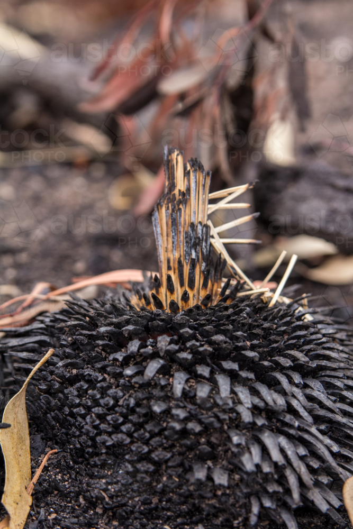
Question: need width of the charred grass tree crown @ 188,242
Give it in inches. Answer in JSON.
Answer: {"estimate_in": 2.2}

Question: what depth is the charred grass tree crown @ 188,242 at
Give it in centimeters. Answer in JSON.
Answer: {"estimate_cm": 51.6}

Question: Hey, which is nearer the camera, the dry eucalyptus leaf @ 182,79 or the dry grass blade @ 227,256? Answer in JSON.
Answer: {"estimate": "dry grass blade"}

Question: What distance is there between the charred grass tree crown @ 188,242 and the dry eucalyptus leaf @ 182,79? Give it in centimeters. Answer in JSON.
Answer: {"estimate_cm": 38.0}

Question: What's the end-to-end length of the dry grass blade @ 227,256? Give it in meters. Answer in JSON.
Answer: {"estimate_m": 0.065}

